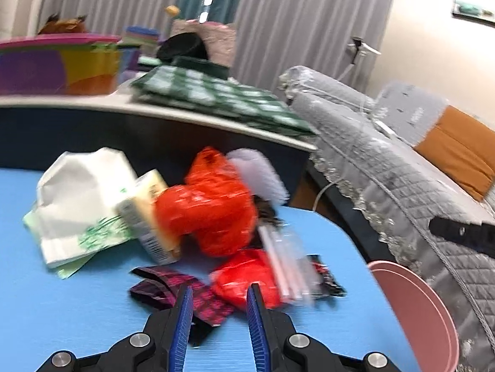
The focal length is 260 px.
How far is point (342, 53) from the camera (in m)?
1.779
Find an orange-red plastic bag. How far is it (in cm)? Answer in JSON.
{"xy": [208, 211], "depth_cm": 21.0}
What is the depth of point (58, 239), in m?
0.196
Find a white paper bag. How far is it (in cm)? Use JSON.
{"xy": [81, 199], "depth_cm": 20.2}
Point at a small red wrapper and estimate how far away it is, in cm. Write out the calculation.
Location: (242, 276)
Endpoints: (214, 294), (274, 274)
Apparent size = √((274 - 214)² + (294 - 274)²) = 63 px
Physical size ≈ 5.4 cm
Distance from the camera = focal length · physical size / apparent size = 260 · 5.4 / 63 = 22.3 cm
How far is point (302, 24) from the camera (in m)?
1.619
